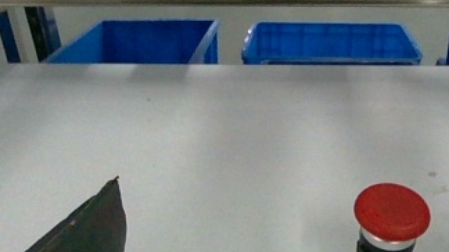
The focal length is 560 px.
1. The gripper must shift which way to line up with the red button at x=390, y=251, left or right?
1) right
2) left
1
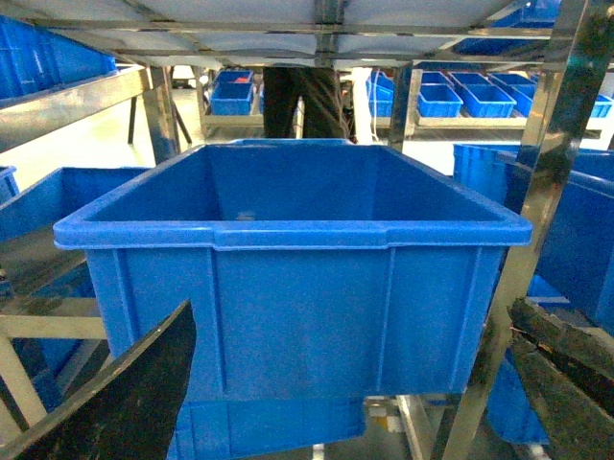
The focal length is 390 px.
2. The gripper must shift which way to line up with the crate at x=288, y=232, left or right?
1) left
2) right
1
